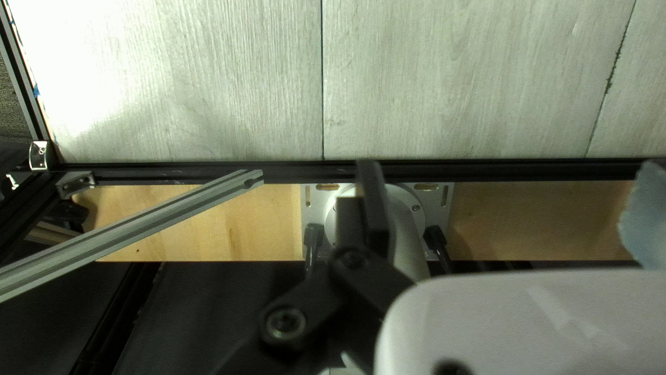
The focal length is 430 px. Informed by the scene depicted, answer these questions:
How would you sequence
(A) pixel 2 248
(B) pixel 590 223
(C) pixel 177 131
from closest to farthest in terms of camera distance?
(A) pixel 2 248 → (C) pixel 177 131 → (B) pixel 590 223

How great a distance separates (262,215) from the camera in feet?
1.817

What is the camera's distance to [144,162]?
506 mm

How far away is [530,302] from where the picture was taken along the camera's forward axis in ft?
0.258

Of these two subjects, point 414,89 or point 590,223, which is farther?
point 590,223

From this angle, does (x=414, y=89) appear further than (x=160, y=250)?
No

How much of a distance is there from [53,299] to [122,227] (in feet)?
1.940

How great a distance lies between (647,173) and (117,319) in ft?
2.853

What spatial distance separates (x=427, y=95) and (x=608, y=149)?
0.227m

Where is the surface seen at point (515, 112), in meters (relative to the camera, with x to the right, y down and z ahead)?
(0.201, -0.083, 0.481)

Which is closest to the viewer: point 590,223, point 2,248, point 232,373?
point 232,373

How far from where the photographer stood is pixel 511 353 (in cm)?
7.1

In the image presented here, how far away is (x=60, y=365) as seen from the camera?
72.8 cm

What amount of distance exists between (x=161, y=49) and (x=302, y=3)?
15.1cm

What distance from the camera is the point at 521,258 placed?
0.595 metres

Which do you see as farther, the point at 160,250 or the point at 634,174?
the point at 160,250

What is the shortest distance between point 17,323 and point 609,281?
0.983 metres

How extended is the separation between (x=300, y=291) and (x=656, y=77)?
51.9cm

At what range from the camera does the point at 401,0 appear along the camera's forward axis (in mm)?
416

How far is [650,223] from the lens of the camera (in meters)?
0.141

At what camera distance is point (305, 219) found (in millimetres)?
549

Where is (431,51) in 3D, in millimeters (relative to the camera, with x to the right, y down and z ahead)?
(100, -139, 443)

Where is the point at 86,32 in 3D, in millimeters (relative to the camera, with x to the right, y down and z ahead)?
(-246, -155, 426)
